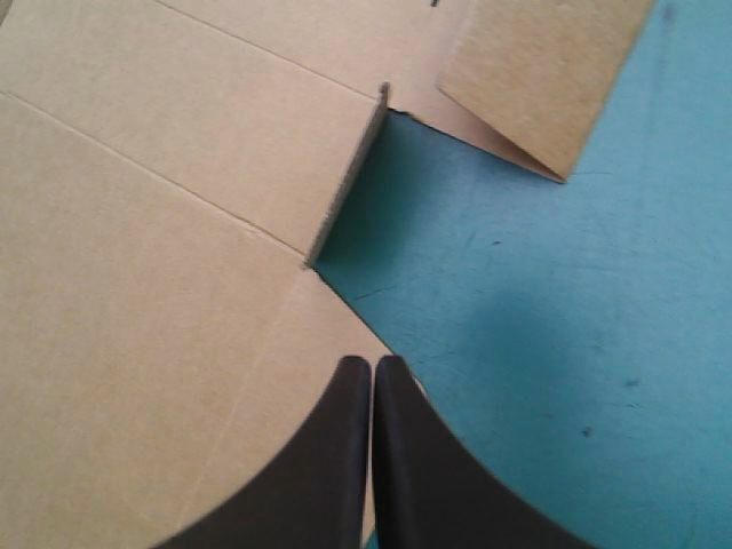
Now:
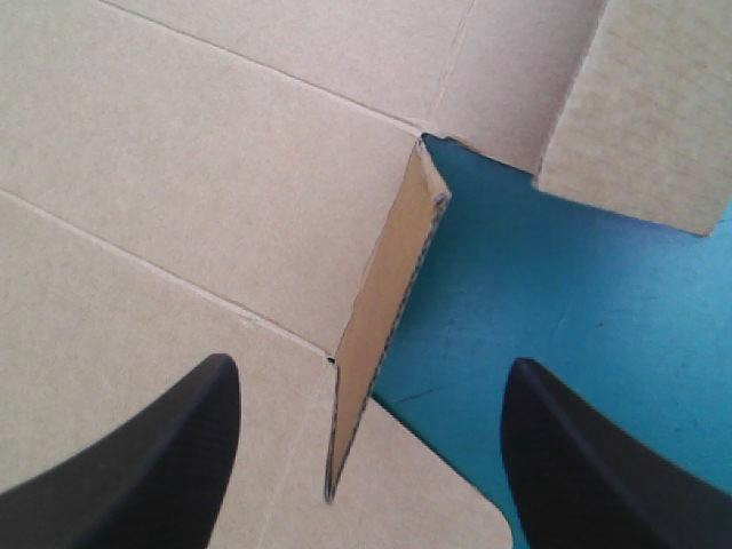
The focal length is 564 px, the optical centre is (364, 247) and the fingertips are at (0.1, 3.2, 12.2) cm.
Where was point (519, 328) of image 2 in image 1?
[442, 244]
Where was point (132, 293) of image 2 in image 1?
[166, 210]
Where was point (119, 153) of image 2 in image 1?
[176, 111]
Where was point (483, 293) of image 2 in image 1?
[420, 218]
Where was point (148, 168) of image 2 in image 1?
[195, 122]
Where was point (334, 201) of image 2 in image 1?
[324, 150]
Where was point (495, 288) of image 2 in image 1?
[428, 215]
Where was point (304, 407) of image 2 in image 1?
[284, 299]
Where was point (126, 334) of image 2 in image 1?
[155, 242]
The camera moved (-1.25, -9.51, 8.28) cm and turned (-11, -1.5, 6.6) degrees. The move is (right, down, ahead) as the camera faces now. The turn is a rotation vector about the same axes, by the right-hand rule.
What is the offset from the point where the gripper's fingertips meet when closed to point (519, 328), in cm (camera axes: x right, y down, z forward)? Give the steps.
In image 1: (442, 244)
Lens distortion: small
With the camera's turn undone = (442, 244) rotated by (11, 1.5, -6.6) degrees = (452, 124)
Shift in y = 124 - 328 = -204 px
Pixels from centre = 124 - 247 = -123 px
Depth = (focal length * move down - pixels from centre * move ahead) / shift = (564 * (-9.51) - (-123) * 8.28) / (-204) = (-5363.64 - (-1018.44)) / (-204) = -4345.2 / (-204) = 21.3 cm
Right of the camera = (x - centre x) * depth / focal length = (519 - 364) * 21.3 / 564 = 5.9 cm
Down from the camera = (y - centre y) * depth / focal length = (328 - 247) * 21.3 / 564 = 3.1 cm
Offset = (right, down, depth) - fingertips = (5.9, 3.1, 21.3) - (0.1, 3.2, 12.2) = (5.8, -0.1, 9.1) cm
Would closing now pinch that exact spot? no
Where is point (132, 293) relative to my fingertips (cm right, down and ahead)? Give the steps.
In image 1: (166, 210)
Lens distortion: small
With the camera's turn undone = (166, 210) rotated by (11, 1.5, -6.6) degrees = (168, 123)
Shift in y = 123 - 293 = -170 px
Pixels from centre = 123 - 247 = -124 px
Depth = (focal length * move down - pixels from centre * move ahead) / shift = (564 * (-9.51) - (-124) * 8.28) / (-170) = (-5363.64 - (-1026.72)) / (-170) = -4336.92 / (-170) = 25.5 cm
Right of the camera = (x - centre x) * depth / focal length = (132 - 364) * 25.5 / 564 = -10.5 cm
Down from the camera = (y - centre y) * depth / focal length = (293 - 247) * 25.5 / 564 = 2.1 cm
Offset = (right, down, depth) - fingertips = (-10.5, 2.1, 25.5) - (0.1, 3.2, 12.2) = (-10.6, -1.1, 13.3) cm
Would closing now pinch that exact spot? no
